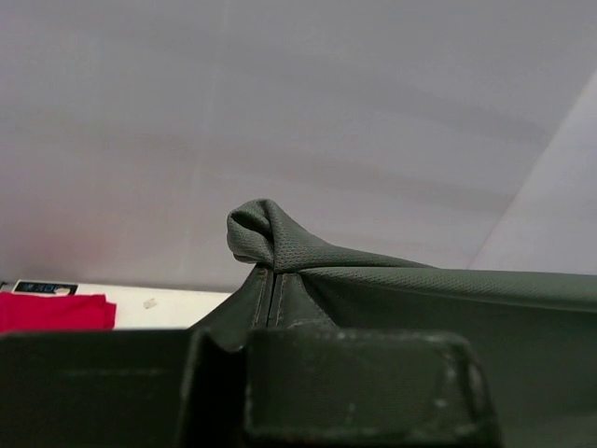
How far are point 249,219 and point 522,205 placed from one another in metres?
1.029

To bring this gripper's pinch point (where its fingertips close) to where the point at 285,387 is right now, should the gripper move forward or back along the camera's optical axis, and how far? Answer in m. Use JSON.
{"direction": "back", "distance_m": 0.117}

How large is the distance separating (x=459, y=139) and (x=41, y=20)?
32.32 inches

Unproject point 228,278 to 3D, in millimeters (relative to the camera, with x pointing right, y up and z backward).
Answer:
(-154, -124, -892)

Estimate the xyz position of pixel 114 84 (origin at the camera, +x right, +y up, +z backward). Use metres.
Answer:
(-0.299, 0.241, -0.612)

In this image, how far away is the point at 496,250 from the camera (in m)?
1.014

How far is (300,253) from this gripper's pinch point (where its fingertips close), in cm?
2.2

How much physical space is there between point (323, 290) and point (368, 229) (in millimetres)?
801

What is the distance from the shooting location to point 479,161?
885 mm

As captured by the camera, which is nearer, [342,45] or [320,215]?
[342,45]

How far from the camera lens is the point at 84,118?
0.628 meters

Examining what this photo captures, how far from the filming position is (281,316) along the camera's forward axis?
0.088 meters

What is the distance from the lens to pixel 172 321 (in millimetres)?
782

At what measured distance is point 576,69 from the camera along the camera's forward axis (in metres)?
0.802

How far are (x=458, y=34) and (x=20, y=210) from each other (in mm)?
905

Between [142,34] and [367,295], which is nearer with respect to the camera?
[367,295]

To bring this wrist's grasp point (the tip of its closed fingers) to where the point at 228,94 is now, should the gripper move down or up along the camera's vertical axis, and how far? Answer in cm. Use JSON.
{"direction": "up", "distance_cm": 25.8}

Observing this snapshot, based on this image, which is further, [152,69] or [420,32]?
[420,32]

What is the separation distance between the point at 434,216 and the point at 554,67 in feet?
1.340

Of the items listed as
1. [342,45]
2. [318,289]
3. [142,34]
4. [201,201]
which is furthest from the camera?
[201,201]

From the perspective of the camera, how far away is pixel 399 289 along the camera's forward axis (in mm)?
135

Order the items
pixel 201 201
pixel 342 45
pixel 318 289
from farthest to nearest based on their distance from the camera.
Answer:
pixel 201 201
pixel 342 45
pixel 318 289

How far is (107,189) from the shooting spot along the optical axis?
0.705 m

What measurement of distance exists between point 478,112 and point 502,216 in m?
0.339

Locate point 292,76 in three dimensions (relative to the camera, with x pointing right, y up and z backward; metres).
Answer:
(0.002, 0.279, -0.674)

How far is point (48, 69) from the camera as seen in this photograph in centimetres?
57.8

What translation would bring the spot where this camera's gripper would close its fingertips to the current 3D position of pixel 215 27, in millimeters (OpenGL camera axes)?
(-120, 348, -453)
